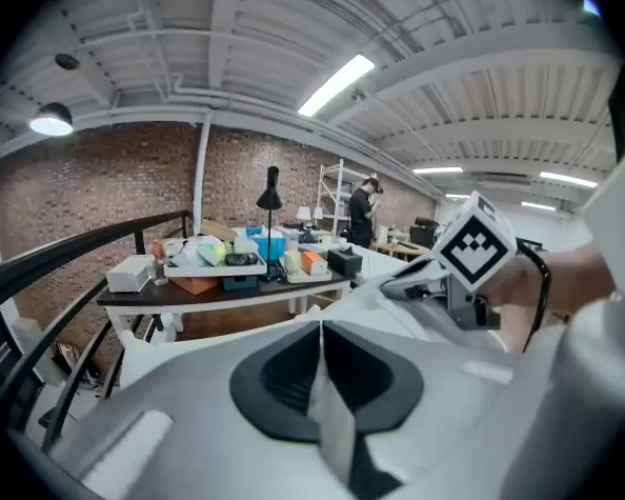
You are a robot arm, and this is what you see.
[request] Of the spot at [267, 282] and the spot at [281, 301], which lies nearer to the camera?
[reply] spot at [267, 282]
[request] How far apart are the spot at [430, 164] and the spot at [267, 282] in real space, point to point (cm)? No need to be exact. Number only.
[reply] 522
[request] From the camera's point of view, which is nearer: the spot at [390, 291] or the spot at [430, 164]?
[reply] spot at [390, 291]
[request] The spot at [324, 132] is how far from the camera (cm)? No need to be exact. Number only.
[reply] 250
